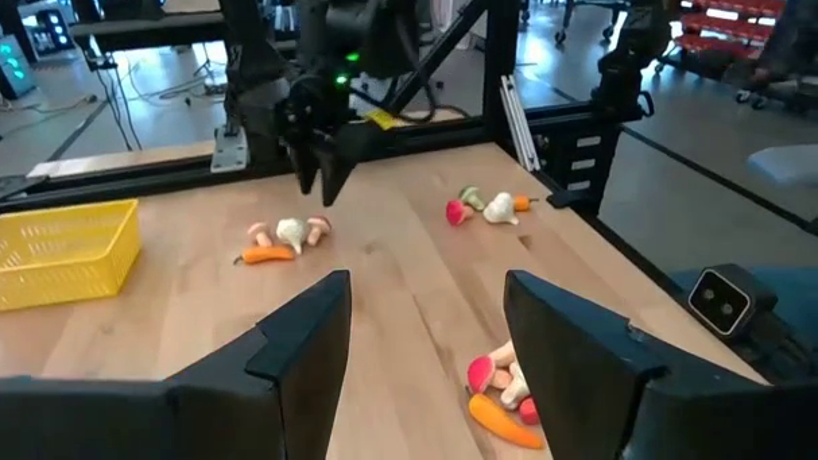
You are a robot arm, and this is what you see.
Tool tip moves 0.2 m along its heading. Still short of the red mushroom at [460, 212] afterwards? Format: JSON -> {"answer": true}
Relative to my fingertips, how far to the side is the red mushroom at [460, 212], in meters? Format: JSON Count right as positive. -> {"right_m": 0.071}
Would you say the white garlic bulb at [499, 212] is left or right of the gripper? Format: JSON -> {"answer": "right"}
How far forward is the white garlic bulb at [499, 212], measured from the fingertips along where the gripper points, in meters? Format: JSON -> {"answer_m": 0.388}
